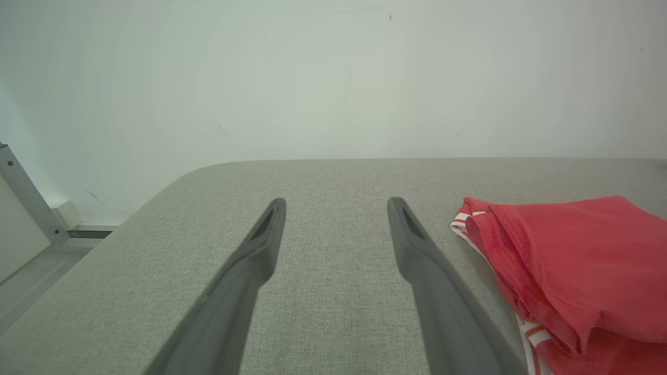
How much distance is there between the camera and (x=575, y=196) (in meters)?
0.33

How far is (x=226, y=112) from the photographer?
0.61 meters

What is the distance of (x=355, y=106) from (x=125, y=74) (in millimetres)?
549

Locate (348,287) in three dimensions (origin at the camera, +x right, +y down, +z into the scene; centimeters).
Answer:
(1.4, 8.0, 22.7)

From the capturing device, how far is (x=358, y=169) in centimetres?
43.2

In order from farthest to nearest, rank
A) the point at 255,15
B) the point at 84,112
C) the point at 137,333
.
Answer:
the point at 84,112 → the point at 255,15 → the point at 137,333

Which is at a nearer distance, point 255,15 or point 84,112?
point 255,15

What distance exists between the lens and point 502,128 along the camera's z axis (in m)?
0.62

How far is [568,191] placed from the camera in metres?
0.34

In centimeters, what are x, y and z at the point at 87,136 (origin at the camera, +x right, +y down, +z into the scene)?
(-66.2, -16.7, 65.2)

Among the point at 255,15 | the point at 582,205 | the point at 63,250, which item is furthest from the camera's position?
the point at 63,250

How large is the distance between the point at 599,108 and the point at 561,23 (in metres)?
0.23

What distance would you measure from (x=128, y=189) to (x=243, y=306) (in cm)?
87.6

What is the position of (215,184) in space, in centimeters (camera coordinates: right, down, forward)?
(-19.5, -2.4, 41.9)

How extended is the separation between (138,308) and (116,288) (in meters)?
0.04

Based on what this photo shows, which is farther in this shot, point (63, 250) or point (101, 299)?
point (63, 250)

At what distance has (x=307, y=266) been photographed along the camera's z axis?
9.77 inches

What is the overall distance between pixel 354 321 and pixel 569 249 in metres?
0.20

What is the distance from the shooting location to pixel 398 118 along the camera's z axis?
61.4cm

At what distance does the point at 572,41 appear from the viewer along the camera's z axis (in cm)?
51.5

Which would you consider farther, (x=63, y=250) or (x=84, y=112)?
(x=63, y=250)

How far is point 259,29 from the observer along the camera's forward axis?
0.53 metres

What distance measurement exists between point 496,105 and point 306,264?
60.6 cm
